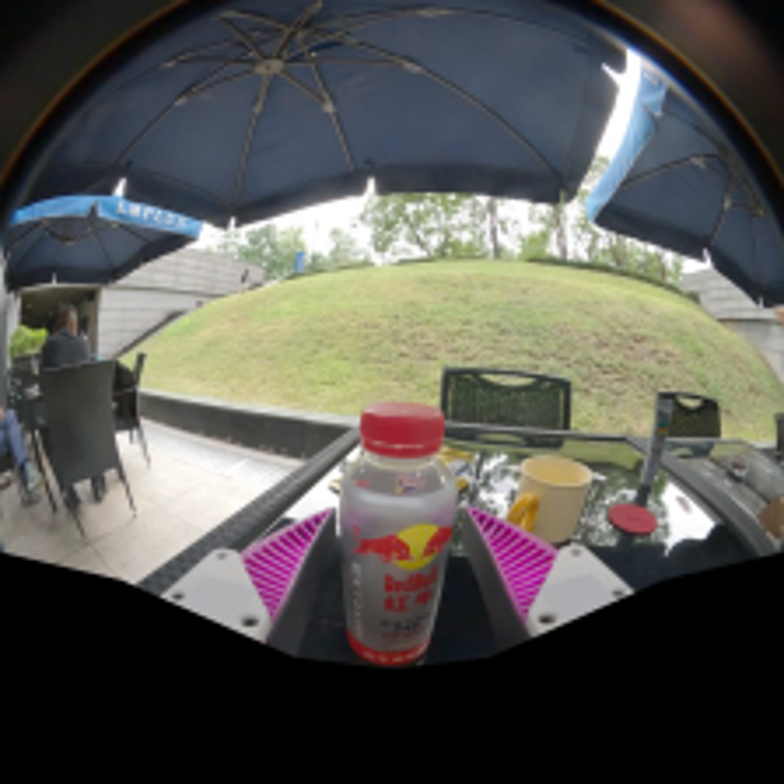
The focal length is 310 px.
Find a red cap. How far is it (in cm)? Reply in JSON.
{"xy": [404, 432], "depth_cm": 13.3}
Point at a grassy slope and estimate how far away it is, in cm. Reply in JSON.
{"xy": [288, 362], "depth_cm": 368.2}
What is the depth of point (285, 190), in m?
1.827
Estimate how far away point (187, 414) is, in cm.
249.2
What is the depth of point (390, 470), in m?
0.135
